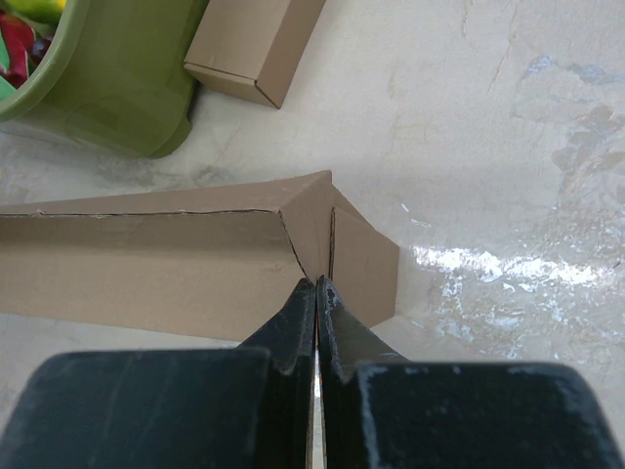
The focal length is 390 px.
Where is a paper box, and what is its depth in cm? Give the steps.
Position in the image: (246, 51)
Edges: (203, 17), (300, 58)
Span in pixels = √((300 − 203)² + (58 − 17)²) = 105 px
Physical span ≈ 10.1 cm
Distance from the camera = focal length × physical span / span in pixels = 390 × 10.1 / 105 = 37.5 cm
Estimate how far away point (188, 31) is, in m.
0.38
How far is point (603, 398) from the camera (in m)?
0.27
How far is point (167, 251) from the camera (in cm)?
18.4
